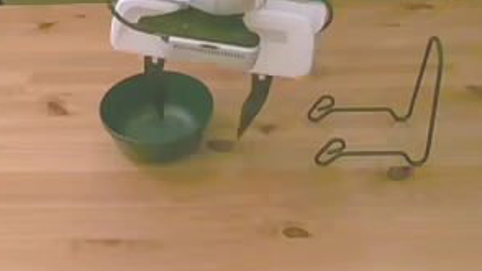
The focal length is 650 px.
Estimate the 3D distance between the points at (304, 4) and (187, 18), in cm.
10.9
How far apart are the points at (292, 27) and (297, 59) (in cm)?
3.7
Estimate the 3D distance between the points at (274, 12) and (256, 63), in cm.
5.9
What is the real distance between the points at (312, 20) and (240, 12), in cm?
6.6
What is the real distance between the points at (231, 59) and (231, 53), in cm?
0.8
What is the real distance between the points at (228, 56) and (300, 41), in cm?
7.1
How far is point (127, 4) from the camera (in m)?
0.60
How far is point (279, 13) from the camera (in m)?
0.59
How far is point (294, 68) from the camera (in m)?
0.62
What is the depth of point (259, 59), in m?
0.62
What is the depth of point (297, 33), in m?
0.60
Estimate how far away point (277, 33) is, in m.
0.60
